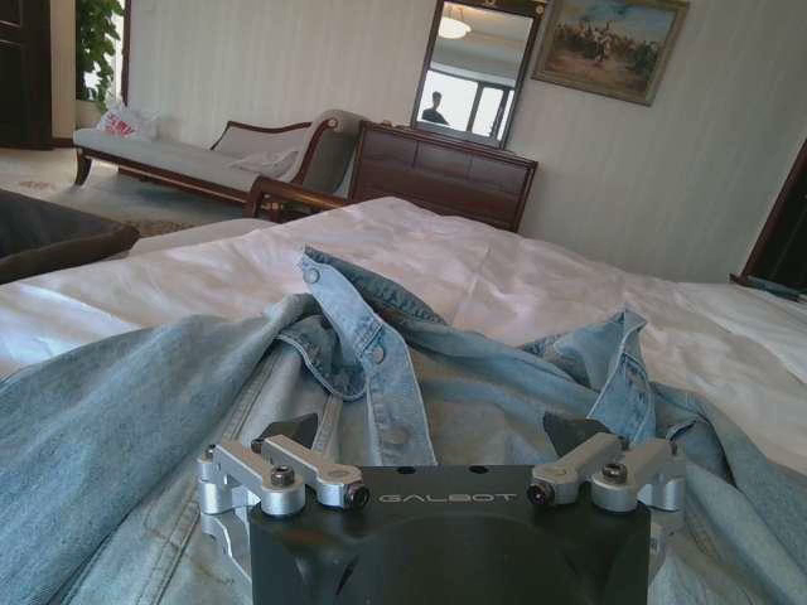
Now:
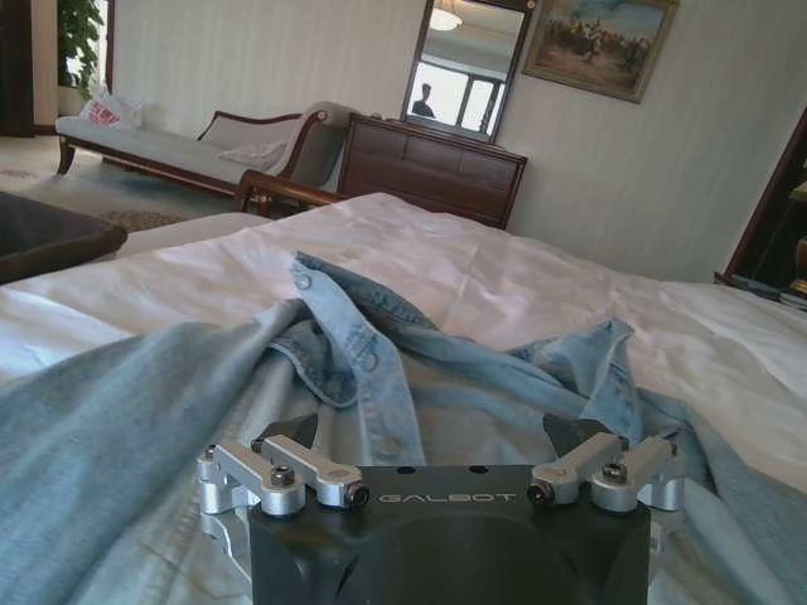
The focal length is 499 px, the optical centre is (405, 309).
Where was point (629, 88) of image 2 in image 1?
[640, 91]
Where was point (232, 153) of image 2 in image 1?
[244, 161]
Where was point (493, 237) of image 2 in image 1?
[504, 239]
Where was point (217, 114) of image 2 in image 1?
[229, 124]
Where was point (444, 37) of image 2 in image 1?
[453, 45]
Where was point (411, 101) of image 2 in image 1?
[421, 108]
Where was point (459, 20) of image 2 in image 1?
[468, 28]
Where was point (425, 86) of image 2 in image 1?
[436, 94]
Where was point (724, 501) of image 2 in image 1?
[743, 491]
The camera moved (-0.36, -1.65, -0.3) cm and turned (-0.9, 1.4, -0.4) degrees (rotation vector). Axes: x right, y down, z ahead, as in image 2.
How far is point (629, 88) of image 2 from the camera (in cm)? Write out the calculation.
In image 1: (640, 91)
Lens distortion: small
With the camera's turn undone = (640, 91) rotated by (0.9, -1.4, 0.4) degrees = (628, 86)
Parallax in y = 86 - 88 = -2 px, too small to triangulate
Depth by eye ~ 331.1 cm
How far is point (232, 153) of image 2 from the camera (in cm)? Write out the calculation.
In image 1: (244, 161)
Lens distortion: small
With the camera's turn undone = (244, 161) rotated by (0.9, -1.4, 0.4) degrees = (231, 150)
Parallax in y = 150 - 153 = -3 px, too small to triangulate
Depth by eye ~ 330.5 cm
